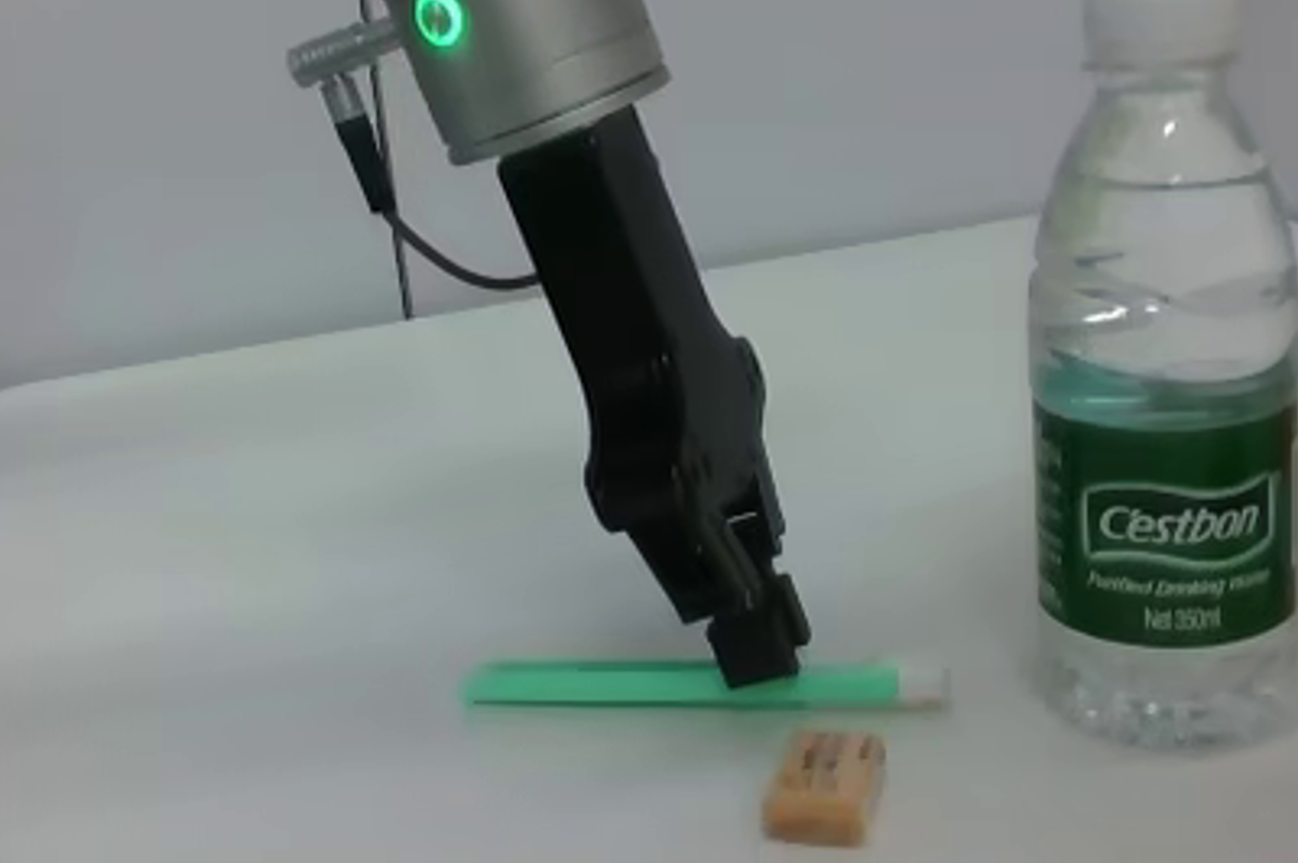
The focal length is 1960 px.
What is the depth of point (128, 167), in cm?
85.9
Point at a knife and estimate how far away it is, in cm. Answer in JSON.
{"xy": [579, 682], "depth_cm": 51.4}
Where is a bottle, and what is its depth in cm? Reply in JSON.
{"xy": [1166, 384], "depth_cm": 43.8}
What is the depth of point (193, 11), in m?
0.846
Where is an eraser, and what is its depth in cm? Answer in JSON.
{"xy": [832, 783], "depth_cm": 44.1}
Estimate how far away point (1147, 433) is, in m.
0.442
